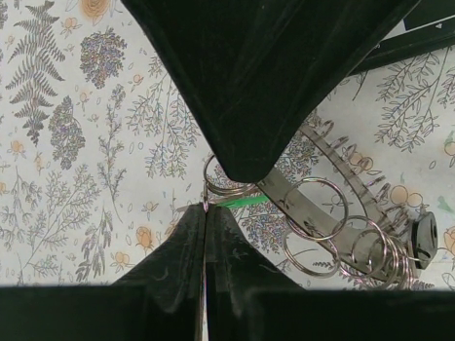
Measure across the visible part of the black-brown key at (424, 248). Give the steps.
Physical size ≈ 3.4 cm
Opposite edges: (424, 212), (424, 269)
Size in the image = 269 − 212 = 57 px
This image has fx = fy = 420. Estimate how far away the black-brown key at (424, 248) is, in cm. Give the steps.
Distance = focal length × physical size ÷ size in the image = 420 × 3.4 ÷ 57 = 25.1 cm
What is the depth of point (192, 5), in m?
0.090
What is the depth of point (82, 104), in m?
0.425
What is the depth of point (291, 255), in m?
0.313
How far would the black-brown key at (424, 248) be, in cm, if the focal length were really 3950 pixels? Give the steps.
Distance = focal length × physical size ÷ size in the image = 3950 × 3.4 ÷ 57 = 235.6 cm
